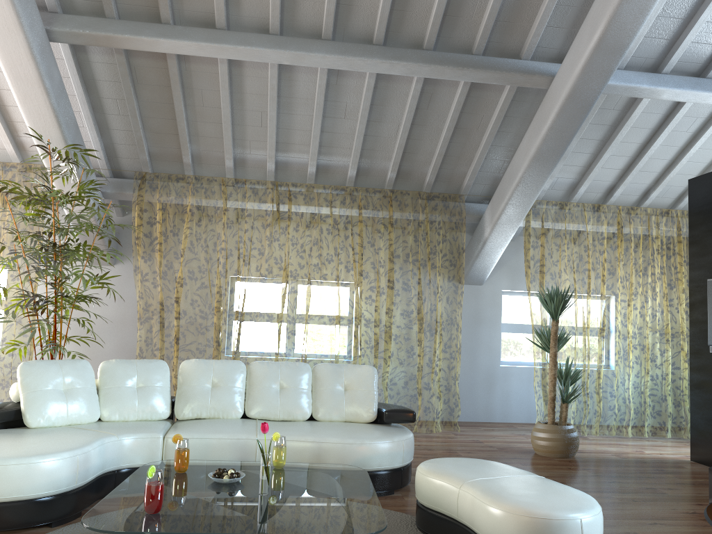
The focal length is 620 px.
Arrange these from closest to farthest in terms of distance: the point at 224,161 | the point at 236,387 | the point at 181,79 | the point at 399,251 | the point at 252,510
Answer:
the point at 252,510 < the point at 236,387 < the point at 181,79 < the point at 224,161 < the point at 399,251

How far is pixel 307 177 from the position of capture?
6571mm

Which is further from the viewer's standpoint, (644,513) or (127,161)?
(127,161)

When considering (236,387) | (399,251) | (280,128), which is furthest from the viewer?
(399,251)

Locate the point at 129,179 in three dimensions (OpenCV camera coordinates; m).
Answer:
(-2.39, -0.92, 6.51)

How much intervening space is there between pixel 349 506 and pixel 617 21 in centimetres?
376

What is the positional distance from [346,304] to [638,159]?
686cm

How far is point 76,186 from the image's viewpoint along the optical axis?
5.82m

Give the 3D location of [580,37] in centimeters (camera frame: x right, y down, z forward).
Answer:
(173, -177, 474)

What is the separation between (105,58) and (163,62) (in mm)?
482

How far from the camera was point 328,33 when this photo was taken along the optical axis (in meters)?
5.03

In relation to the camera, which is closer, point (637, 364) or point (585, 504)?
point (585, 504)

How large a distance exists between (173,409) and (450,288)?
876cm

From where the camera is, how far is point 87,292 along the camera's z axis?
6981mm

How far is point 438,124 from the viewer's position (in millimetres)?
6012

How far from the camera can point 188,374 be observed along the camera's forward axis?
14.4 ft

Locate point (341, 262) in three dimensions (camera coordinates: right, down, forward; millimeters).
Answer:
(-301, -91, 12418)

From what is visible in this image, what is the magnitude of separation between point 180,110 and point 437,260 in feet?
22.8

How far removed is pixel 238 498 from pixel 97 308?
4.91 m

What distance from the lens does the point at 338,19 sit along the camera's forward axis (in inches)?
196

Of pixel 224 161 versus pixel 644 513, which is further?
pixel 224 161

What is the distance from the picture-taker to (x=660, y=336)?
13.2 m

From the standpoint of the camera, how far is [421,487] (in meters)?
3.26
